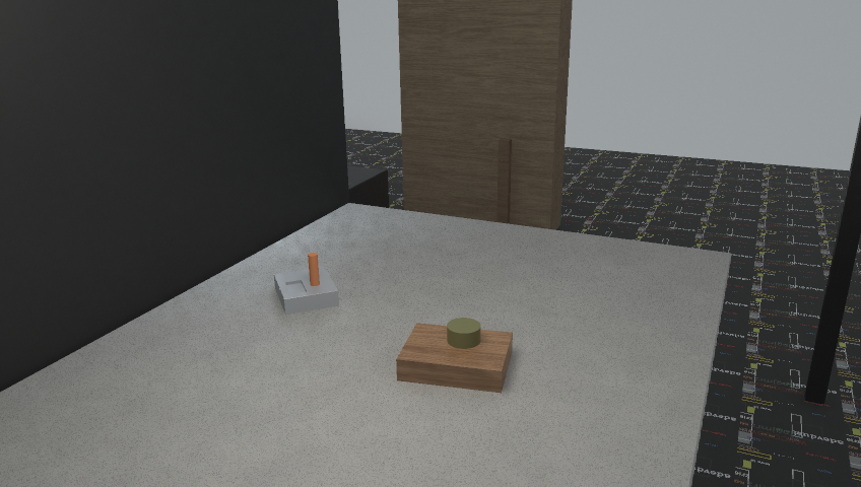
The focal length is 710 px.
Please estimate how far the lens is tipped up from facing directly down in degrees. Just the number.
69
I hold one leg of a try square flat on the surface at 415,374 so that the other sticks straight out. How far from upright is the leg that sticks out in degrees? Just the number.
90
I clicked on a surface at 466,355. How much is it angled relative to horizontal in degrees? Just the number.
0
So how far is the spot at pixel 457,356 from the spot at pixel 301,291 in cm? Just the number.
33
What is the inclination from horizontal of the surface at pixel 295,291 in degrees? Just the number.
6
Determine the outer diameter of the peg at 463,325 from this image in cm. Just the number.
4
